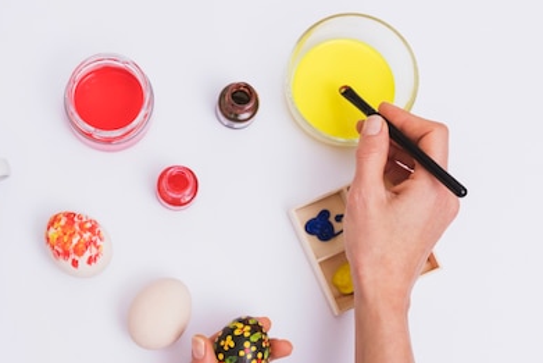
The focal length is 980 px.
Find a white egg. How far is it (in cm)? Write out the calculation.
Position in the image: (160, 313)
Edges: (139, 345), (179, 281)
Apparent size = sqrt((179 - 139)^2 + (345 - 281)^2) = 75 px
Real size ≈ 5.6 cm
Distance from the camera = focal length * real size / apparent size = 980 * 5.6 / 75 = 73.2 cm
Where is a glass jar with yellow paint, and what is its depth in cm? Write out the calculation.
Position in the image: (347, 66)
Edges: (292, 113), (402, 36)
Apparent size = sqrt((402 - 292)^2 + (113 - 36)^2) = 134 px
Real size ≈ 10.6 cm
Distance from the camera = focal length * real size / apparent size = 980 * 10.6 / 134 = 77.5 cm
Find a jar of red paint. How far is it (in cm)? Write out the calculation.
Position in the image: (109, 102)
Edges: (100, 54), (115, 149)
Apparent size = sqrt((115 - 100)^2 + (149 - 54)^2) = 96 px
Real size ≈ 7.3 cm
Distance from the camera = focal length * real size / apparent size = 980 * 7.3 / 96 = 74.5 cm
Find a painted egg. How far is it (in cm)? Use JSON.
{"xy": [242, 355], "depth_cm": 70.9}
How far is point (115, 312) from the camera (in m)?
0.747
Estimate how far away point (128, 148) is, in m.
0.757
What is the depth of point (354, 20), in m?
0.771
